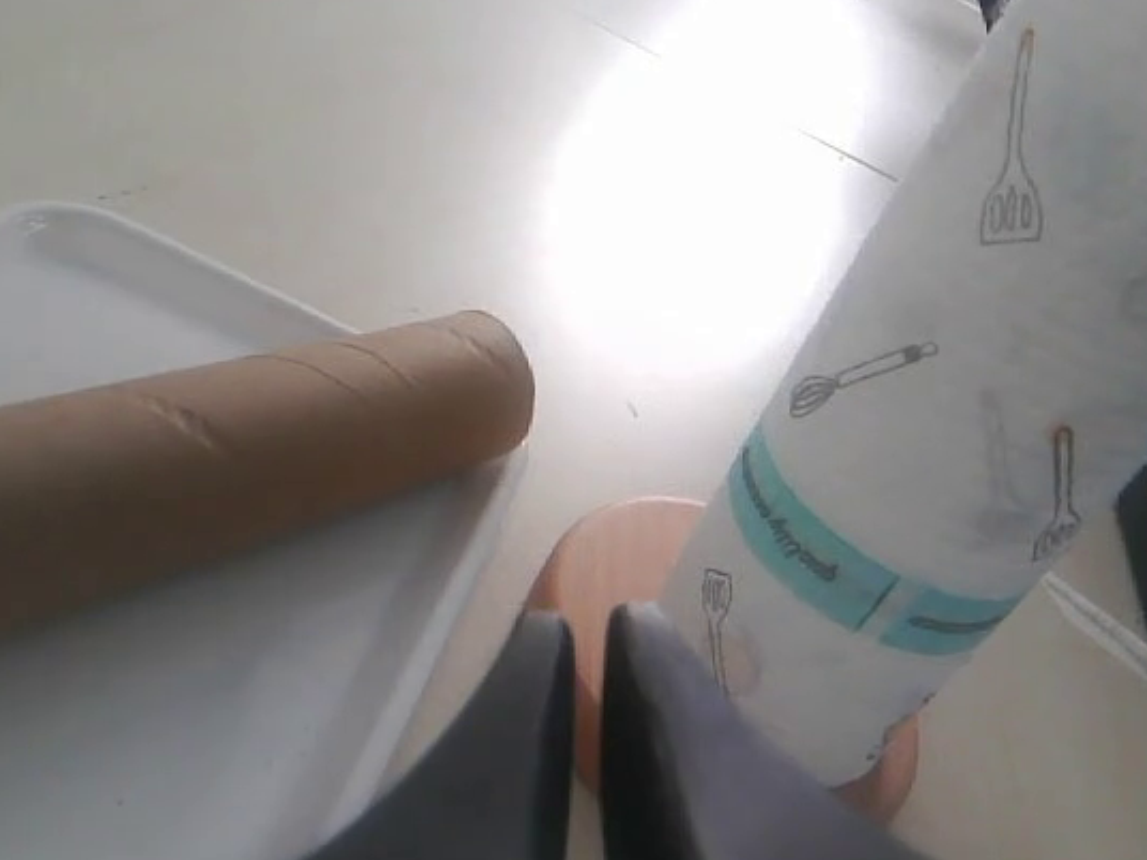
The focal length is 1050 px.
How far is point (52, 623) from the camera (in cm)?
25.6
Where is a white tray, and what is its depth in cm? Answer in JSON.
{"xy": [125, 764], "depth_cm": 23.8}
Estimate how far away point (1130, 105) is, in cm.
18.5
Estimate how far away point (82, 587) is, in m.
0.240
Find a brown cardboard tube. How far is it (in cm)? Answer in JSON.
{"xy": [58, 503], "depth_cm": 22.8}
